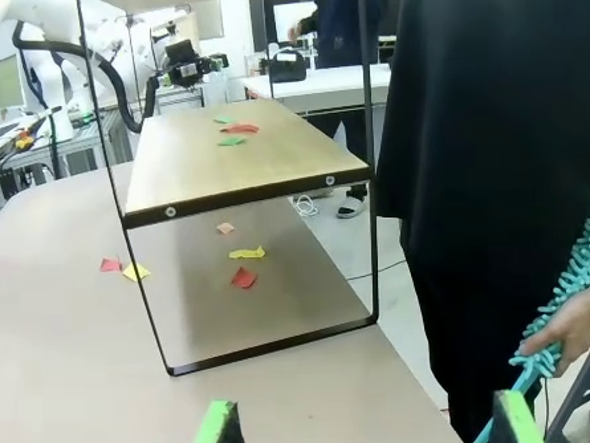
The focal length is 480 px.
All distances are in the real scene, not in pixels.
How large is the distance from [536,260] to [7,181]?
2.733m

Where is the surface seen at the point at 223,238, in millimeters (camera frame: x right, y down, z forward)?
(-102, 23, 681)

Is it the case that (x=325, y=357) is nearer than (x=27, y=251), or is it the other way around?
(x=325, y=357)

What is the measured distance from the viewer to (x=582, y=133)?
1.446ft

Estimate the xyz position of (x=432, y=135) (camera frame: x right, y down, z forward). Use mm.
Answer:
(165, -105, 564)

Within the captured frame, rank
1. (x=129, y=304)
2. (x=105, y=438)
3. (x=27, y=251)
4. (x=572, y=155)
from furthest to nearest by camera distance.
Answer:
1. (x=27, y=251)
2. (x=129, y=304)
3. (x=572, y=155)
4. (x=105, y=438)

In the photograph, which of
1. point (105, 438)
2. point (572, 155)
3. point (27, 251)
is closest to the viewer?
point (105, 438)

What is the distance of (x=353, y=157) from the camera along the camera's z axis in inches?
16.56

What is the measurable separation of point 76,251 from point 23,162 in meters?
1.874

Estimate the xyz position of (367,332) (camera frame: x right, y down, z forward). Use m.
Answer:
(0.070, 0.107, 0.456)

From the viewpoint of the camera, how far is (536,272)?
529 mm

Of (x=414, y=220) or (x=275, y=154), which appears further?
(x=414, y=220)

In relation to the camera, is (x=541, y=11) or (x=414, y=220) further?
(x=414, y=220)

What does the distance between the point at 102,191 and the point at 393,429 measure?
823mm

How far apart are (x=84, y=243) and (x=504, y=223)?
638 mm

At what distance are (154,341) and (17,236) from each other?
1.798ft

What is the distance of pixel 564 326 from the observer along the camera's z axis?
1.636 ft

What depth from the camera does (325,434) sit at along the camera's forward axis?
0.351 m

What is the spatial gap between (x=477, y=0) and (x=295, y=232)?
379 mm

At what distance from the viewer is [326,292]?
1.727 ft

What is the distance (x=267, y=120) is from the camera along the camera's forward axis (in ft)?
1.949

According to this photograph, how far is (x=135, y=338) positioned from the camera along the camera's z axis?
50.4 centimetres

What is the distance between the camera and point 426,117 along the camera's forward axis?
57.2 centimetres
